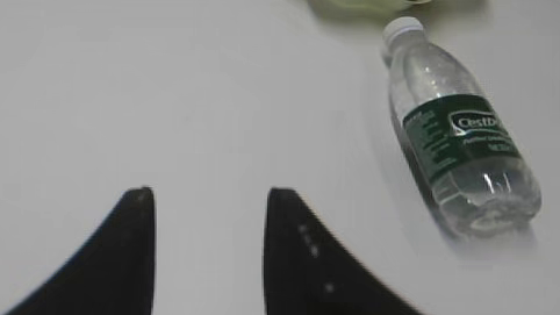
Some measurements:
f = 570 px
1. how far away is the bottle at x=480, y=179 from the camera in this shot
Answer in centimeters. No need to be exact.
34
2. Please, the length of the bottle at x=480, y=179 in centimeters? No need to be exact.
18
